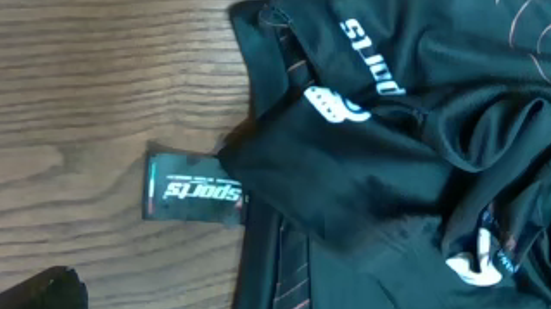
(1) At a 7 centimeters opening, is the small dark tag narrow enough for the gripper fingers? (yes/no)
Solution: yes
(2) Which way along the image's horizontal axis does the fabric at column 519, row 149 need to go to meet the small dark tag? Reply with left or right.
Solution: left
